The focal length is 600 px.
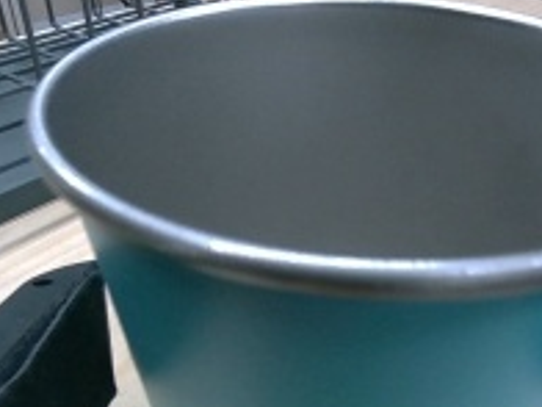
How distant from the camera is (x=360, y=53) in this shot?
4.63 inches

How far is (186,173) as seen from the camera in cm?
10.9

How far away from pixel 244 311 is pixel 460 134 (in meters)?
0.076

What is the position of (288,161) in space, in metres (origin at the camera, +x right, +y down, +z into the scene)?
(0.004, -0.008, 0.126)

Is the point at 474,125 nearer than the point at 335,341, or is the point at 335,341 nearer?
the point at 335,341

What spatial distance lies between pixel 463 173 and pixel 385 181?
0.018 m

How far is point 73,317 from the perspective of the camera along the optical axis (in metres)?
0.085

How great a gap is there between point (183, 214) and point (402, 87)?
0.049 metres

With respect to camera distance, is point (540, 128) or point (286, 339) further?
point (540, 128)

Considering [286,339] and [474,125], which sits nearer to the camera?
[286,339]

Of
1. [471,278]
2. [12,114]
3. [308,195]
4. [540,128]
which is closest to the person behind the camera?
[471,278]

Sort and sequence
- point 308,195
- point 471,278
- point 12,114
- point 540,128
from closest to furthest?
point 471,278
point 540,128
point 308,195
point 12,114

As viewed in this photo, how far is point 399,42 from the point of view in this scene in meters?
0.114

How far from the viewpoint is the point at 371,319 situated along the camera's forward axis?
0.159 feet

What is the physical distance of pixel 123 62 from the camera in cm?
9.3

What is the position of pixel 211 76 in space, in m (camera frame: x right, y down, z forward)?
(-0.010, -0.022, 0.109)

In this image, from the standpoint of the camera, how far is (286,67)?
11.7 cm

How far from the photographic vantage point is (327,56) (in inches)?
4.66

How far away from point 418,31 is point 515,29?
0.019 m

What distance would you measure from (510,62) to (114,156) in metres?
0.065

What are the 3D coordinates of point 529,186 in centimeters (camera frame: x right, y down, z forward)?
(4.3, -0.3, 9.9)

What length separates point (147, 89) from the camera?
0.098 m

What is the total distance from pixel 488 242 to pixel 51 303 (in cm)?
7.7
